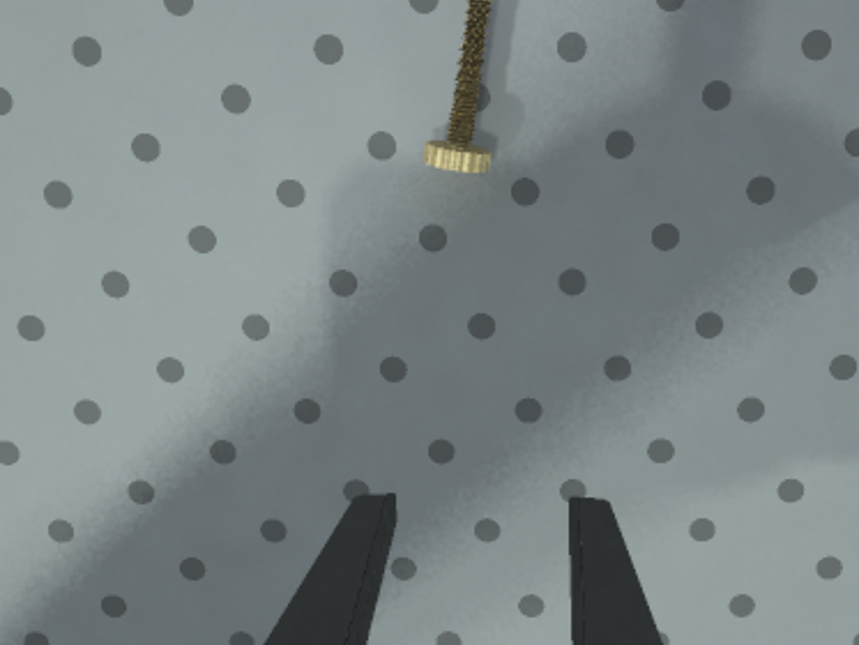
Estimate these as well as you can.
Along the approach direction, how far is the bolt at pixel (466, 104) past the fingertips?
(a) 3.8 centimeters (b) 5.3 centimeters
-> b
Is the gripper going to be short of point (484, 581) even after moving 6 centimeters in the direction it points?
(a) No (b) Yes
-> a
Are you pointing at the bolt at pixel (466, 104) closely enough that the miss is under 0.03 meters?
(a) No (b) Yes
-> a
